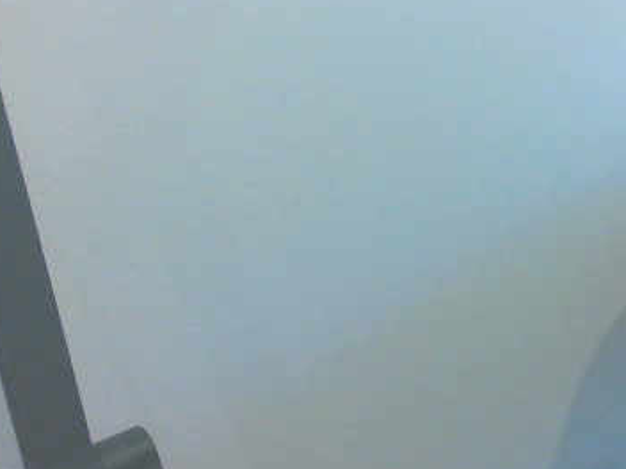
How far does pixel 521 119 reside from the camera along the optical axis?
68.7cm

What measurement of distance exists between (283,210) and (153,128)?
0.10 meters

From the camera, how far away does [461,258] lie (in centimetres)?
70.6

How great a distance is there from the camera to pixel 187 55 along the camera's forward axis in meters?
0.54

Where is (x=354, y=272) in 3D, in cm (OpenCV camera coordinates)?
(2.6, 2.4, 65.8)

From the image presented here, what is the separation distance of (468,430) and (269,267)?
0.25m

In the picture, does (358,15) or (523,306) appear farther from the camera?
(523,306)

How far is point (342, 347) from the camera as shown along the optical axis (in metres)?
0.68

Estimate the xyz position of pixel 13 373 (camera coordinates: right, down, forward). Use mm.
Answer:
(-111, 52, 406)

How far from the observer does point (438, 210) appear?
2.221 feet

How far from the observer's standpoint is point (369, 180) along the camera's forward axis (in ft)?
2.08

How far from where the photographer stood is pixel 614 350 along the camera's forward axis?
2.794 ft

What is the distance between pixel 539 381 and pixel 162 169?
0.39 metres

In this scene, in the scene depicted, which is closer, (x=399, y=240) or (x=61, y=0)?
(x=61, y=0)

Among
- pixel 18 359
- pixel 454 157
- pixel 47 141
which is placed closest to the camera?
pixel 18 359

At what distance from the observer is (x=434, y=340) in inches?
28.52

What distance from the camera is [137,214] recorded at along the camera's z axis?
556 mm

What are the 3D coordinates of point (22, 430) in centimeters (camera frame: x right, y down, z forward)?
(-11.0, 7.4, 41.4)

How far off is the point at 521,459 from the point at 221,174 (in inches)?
15.63

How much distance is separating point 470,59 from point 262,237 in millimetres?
167

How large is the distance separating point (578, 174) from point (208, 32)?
0.32 meters

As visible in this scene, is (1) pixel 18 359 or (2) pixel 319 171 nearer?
(1) pixel 18 359

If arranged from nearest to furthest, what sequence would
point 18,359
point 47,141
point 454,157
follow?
point 18,359 → point 47,141 → point 454,157
